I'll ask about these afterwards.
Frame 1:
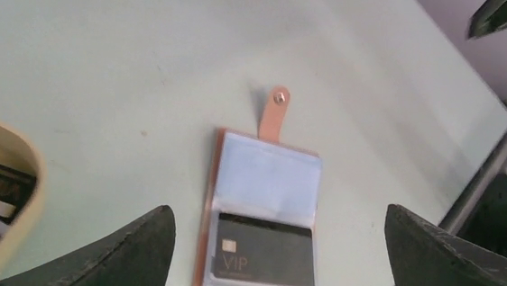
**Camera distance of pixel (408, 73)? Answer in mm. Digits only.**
526

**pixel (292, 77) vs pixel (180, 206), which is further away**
pixel (292, 77)

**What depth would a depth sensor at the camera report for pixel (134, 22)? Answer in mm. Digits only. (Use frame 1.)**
380

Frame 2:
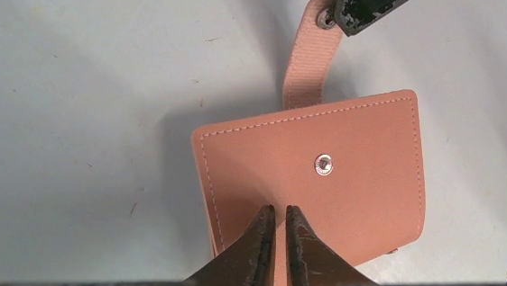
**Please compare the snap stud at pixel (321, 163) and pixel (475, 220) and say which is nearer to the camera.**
snap stud at pixel (321, 163)

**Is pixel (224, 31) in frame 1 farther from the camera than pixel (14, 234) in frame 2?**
Yep

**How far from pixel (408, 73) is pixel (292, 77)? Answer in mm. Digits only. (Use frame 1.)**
197

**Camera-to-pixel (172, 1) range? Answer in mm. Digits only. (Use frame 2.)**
155

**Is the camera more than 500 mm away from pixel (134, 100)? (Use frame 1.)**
Nope

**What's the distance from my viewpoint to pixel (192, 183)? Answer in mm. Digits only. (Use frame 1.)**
326

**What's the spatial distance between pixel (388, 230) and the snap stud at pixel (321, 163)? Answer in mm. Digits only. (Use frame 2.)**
49

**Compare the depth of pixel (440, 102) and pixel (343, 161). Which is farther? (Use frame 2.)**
pixel (440, 102)

